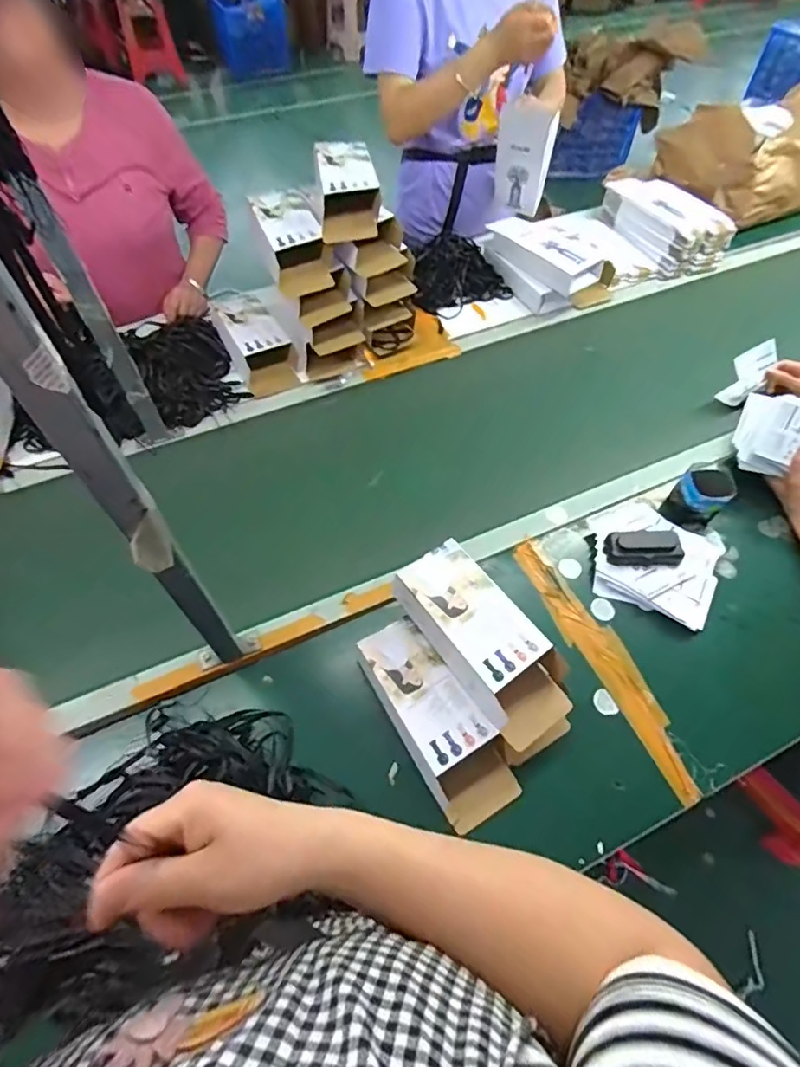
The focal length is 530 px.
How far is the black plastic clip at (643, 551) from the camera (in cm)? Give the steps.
Endpoints: (602, 548), (682, 548)
Real size ≈ 12.0 cm
Apparent size = 682 − 602 = 80 px
Distance = focal length × real size ÷ apparent size = 530 × 12.0 ÷ 80 = 79.5 cm
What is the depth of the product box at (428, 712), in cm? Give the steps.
Endpoints: (385, 626), (492, 816)
Real size ≈ 27.8 cm
Apparent size = √((492 − 385)² + (816 − 626)²) = 218 px
Distance = focal length × real size ÷ apparent size = 530 × 27.8 ÷ 218 = 67.6 cm
